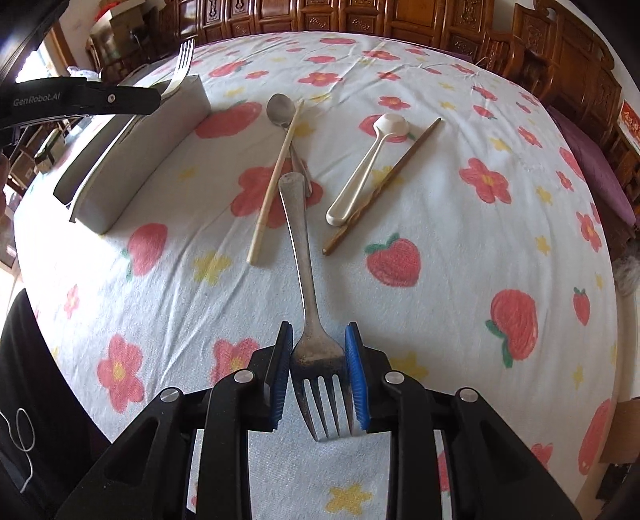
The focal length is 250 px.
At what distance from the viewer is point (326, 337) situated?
11.8cm

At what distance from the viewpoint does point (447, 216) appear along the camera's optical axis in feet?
0.513

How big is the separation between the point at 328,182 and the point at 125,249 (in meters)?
0.177

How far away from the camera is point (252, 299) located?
14.0 centimetres

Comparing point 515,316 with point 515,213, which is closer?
point 515,316

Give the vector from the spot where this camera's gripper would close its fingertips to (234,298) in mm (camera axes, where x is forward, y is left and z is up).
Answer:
(11, 51, 19)

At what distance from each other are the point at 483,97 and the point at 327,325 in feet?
1.337

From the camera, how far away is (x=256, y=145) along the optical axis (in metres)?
0.197

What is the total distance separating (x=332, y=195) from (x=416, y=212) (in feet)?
0.198

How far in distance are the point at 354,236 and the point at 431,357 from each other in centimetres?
8.7

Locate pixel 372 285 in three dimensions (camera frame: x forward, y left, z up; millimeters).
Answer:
(140, -31, -9)

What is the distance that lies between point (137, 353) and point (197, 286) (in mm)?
67

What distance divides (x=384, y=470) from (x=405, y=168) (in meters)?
0.207

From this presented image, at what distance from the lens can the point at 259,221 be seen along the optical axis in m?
0.160

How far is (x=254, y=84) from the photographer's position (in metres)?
0.262

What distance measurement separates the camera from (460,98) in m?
0.238

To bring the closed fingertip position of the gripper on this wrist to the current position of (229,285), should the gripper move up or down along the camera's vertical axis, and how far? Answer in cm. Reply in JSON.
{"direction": "up", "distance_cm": 2.7}

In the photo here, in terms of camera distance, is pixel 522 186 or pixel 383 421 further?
pixel 522 186

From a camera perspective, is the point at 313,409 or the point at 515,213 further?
the point at 515,213

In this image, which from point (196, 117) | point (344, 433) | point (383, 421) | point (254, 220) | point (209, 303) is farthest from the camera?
point (196, 117)

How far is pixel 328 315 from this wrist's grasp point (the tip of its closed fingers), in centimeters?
1.3

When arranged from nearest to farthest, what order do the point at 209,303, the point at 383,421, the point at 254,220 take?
1. the point at 383,421
2. the point at 209,303
3. the point at 254,220

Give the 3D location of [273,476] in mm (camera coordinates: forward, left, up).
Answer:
(98, 24, -112)

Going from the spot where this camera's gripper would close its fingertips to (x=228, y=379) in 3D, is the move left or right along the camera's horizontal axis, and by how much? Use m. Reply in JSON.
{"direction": "left", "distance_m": 0.032}

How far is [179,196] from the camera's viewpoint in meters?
0.179

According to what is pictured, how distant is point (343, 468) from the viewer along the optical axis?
3.89 inches

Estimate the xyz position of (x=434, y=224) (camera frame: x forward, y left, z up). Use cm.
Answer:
(15.4, -7.9, 3.1)
